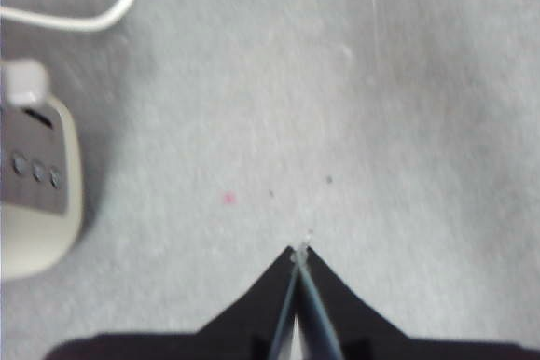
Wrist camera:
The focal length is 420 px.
[request] How far is the grey button near (54, 174) from my fingertips?
[reply] 24.1 centimetres.
